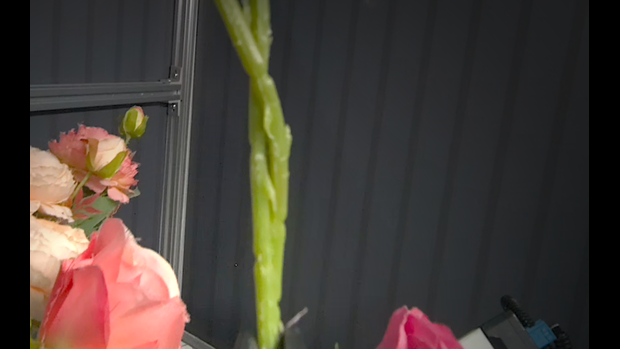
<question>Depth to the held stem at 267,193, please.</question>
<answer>The camera is 88mm from the held stem at 267,193.</answer>
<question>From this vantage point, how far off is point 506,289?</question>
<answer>The depth is 636mm.</answer>
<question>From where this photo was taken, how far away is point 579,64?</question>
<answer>541mm.</answer>
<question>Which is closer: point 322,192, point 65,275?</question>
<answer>It looks like point 65,275 is nearer.</answer>
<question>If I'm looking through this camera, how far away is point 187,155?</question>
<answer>It's about 841mm away.</answer>
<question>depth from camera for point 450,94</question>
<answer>That's 608mm.</answer>
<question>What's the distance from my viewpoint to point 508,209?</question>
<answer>It's about 612mm away.</answer>
